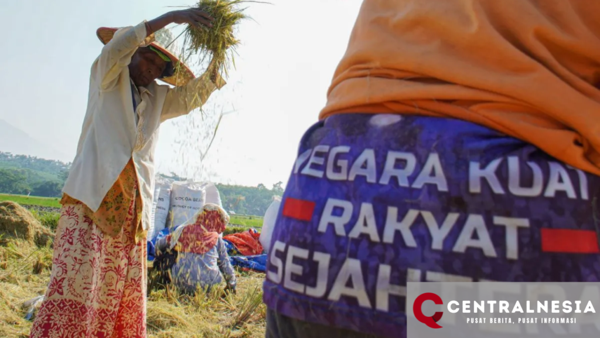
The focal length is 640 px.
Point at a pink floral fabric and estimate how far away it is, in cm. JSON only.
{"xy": [95, 281], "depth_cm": 314.9}
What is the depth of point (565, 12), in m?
1.784
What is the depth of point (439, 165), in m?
1.747
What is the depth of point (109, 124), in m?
3.232
